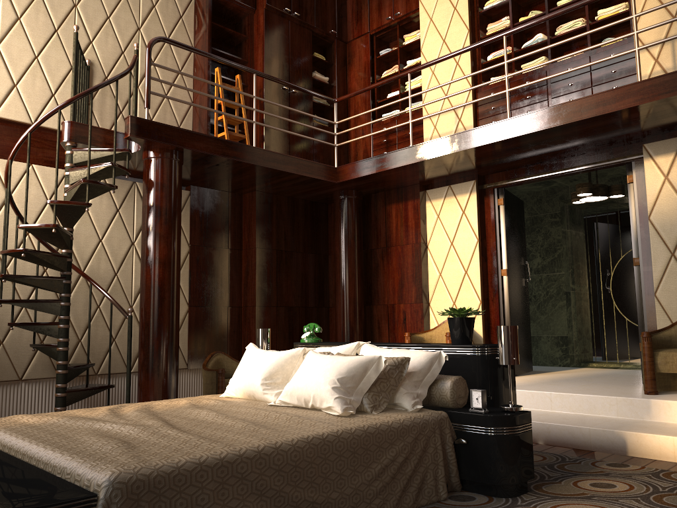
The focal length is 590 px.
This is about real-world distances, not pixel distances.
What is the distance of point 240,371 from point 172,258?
71.1 inches

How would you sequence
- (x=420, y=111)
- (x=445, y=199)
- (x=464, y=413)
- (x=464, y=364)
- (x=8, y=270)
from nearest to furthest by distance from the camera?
(x=464, y=413)
(x=464, y=364)
(x=8, y=270)
(x=445, y=199)
(x=420, y=111)

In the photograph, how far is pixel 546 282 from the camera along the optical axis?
673cm

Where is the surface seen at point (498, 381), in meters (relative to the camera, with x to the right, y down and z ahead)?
(0.80, 0.64, 2.95)

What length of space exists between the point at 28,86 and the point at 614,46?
4.90m

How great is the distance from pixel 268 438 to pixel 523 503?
3.93 ft

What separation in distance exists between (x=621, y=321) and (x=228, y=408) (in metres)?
5.13

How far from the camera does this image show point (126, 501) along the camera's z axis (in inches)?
63.2

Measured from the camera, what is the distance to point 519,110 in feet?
17.8

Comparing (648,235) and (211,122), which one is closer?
(648,235)

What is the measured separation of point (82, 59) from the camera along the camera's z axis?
196 inches

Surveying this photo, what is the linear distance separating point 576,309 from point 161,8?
549 centimetres

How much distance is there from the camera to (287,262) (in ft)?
21.1

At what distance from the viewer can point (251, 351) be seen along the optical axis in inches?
127

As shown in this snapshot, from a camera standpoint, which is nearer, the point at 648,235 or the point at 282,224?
the point at 648,235

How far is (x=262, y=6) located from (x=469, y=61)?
229 centimetres

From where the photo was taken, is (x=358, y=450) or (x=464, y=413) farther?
(x=464, y=413)

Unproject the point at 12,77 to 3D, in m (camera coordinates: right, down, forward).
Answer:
(-2.69, -1.46, 4.84)

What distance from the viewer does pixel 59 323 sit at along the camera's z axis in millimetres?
4379

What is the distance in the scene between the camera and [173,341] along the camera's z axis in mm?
4600

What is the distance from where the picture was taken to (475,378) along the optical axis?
296 centimetres

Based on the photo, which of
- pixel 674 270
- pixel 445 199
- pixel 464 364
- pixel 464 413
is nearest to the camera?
pixel 464 413

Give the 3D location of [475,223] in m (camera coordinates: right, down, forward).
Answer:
(1.31, -0.29, 5.61)
